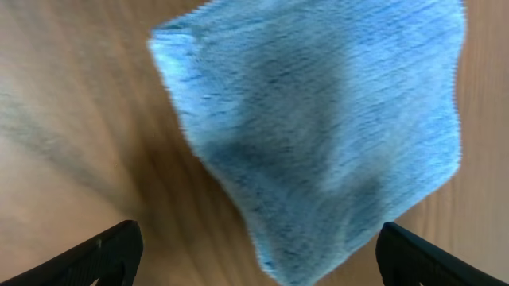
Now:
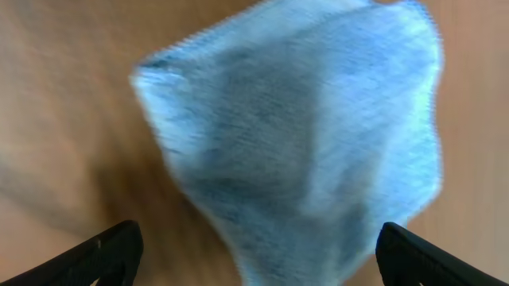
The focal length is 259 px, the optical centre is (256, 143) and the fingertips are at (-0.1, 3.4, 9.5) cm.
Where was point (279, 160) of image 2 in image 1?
[289, 128]
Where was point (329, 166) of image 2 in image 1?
[340, 138]
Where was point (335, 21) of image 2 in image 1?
out of view
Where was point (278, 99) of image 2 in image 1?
[286, 66]
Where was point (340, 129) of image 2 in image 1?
[351, 101]
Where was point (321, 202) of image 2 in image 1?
[332, 174]
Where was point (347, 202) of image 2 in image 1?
[359, 177]
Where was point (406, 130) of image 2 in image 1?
[423, 105]
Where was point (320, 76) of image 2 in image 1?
[330, 45]
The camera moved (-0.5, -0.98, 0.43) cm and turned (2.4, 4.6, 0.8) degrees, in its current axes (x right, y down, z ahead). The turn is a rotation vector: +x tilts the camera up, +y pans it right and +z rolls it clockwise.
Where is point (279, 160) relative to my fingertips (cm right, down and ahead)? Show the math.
Same point in image 1: (289, 128)
Lens distortion: small
Without the rotation = (289, 128) rotated by (-2.4, -4.6, -0.8) degrees = (268, 139)
Parallax in y = 139 − 160 = -21 px
Pixels from centre = 139 − 143 = -4 px
Depth = (focal length × move down − pixels from centre × move ahead) / parallax = (259 × (-0.98) − (-4) × 0.43) / (-21) = (-253.82 − (-1.72)) / (-21) = -252.1 / (-21) = 12.0 cm
Right of the camera = (x − centre x) × depth / focal length = (279 − 256) × 12.0 / 259 = 1.1 cm
Down from the camera = (y − centre y) × depth / focal length = (160 − 143) × 12.0 / 259 = 0.8 cm
From the fingertips = (right, down, depth) − fingertips = (1.1, 0.8, 12.0) − (-0.1, 3.4, 9.5) = (1.2, -2.6, 2.5) cm
Between the fingers? no
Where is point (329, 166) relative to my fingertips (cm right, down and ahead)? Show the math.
Same point in image 1: (340, 138)
Lens distortion: small
Without the rotation = (340, 138) rotated by (-2.4, -4.6, -0.8) degrees = (318, 148)
Parallax in y = 148 − 166 = -18 px
Pixels from centre = 148 − 143 = 5 px
Depth = (focal length × move down − pixels from centre × move ahead) / parallax = (259 × (-0.98) − 5 × 0.43) / (-18) = (-253.82 − 2.15) / (-18) = -255.97 / (-18) = 14.2 cm
Right of the camera = (x − centre x) × depth / focal length = (329 − 256) × 14.2 / 259 = 4.0 cm
Down from the camera = (y − centre y) × depth / focal length = (166 − 143) × 14.2 / 259 = 1.3 cm
From the fingertips = (right, down, depth) − fingertips = (4.0, 1.3, 14.2) − (-0.1, 3.4, 9.5) = (4.1, -2.1, 4.7) cm
Between the fingers? no
